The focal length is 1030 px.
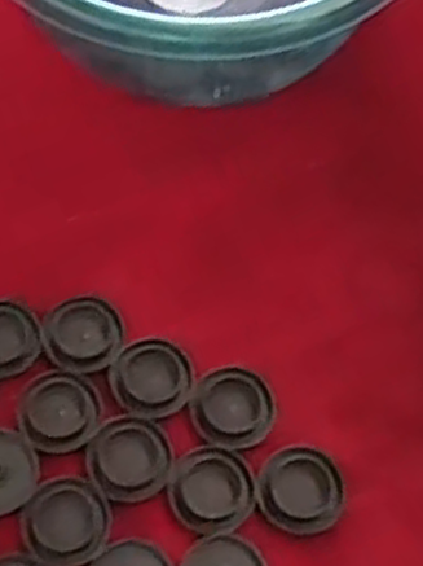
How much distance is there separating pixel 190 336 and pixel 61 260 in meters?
0.067

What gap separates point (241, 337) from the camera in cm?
42.8

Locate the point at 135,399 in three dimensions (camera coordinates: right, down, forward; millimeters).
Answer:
(-30, 46, 407)

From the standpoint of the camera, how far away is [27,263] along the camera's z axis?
44.5cm

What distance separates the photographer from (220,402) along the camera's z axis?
0.410 metres

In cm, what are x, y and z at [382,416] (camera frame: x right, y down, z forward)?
(6.8, 5.3, 41.6)

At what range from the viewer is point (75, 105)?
472 millimetres

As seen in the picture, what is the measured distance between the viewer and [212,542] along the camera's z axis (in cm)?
38.8

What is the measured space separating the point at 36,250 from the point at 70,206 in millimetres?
26

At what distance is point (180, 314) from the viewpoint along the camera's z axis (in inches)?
17.09

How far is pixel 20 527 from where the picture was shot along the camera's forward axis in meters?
0.386

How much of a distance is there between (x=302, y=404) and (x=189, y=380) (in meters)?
0.046

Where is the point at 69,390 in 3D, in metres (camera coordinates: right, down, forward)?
(-0.057, 0.043, 0.407)

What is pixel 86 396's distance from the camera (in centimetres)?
40.6

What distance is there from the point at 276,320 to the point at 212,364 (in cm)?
3.2

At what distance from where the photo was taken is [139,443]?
401 mm

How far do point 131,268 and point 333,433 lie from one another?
0.110m
